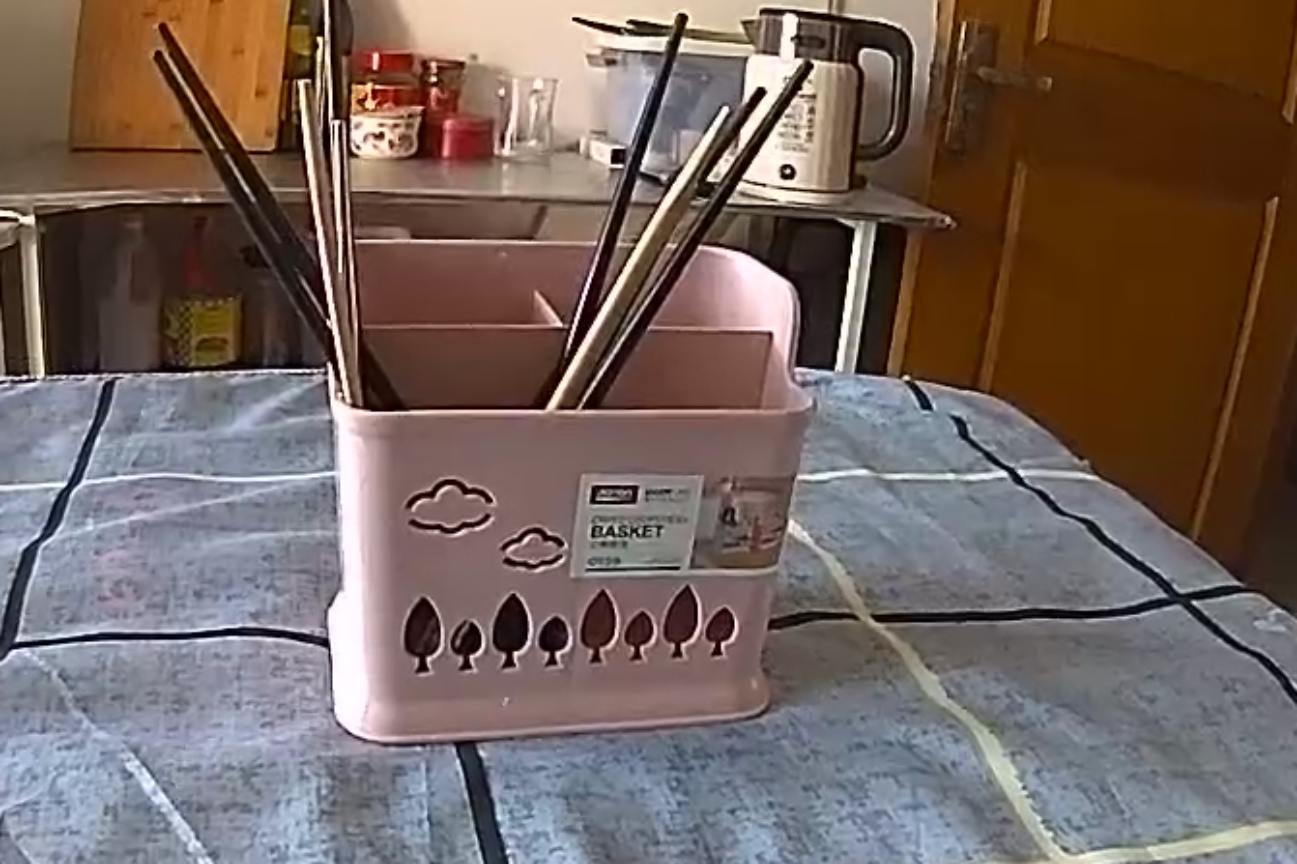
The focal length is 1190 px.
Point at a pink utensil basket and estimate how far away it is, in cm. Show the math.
Position in the image: (546, 573)
Opposite edges: (340, 489), (791, 501)
Size in pixels = sqrt((791 - 340)**2 + (501 - 489)**2) = 451 px
Real size ~ 13.9 cm
Distance = focal length * real size / size in pixels = 1190 * 13.9 / 451 = 36.7 cm
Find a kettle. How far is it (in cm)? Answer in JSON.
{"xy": [814, 145], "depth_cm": 133.4}
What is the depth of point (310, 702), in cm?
38.7
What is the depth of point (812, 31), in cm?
128.7
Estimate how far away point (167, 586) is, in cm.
43.5
